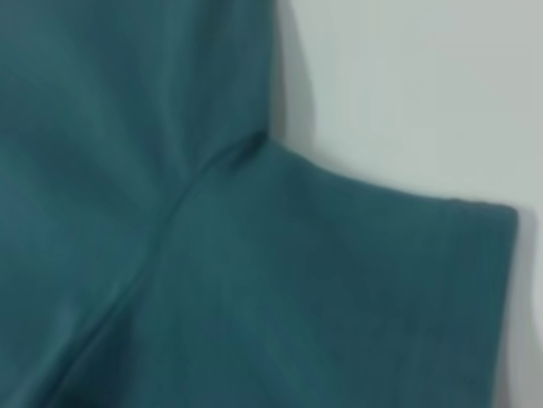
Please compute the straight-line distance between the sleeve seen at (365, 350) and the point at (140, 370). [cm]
Around 6.9 cm, point to point.
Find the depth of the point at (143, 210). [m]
Somewhere near 0.289 m.
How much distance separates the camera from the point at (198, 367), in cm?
Depth: 26.1 cm.
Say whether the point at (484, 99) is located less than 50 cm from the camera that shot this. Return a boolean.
True
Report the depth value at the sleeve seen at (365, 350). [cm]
The sleeve seen at (365, 350) sits about 24.1 cm away.
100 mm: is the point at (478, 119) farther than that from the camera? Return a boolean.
True
